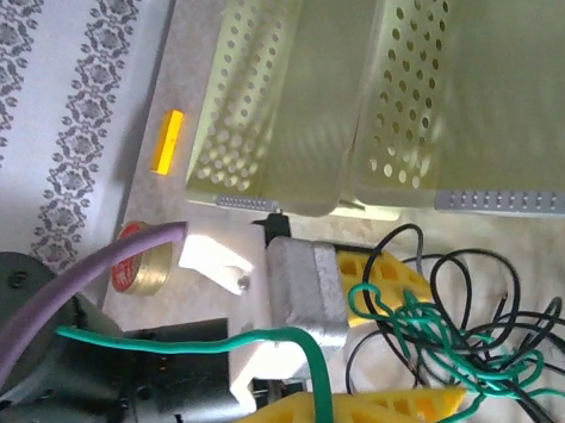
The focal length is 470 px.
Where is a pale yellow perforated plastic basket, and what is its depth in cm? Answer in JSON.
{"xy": [395, 76], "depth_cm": 31.4}
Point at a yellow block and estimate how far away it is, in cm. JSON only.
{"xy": [172, 120], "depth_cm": 65.8}
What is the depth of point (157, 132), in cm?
71.8
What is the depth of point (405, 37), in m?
0.318
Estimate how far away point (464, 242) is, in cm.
32.8
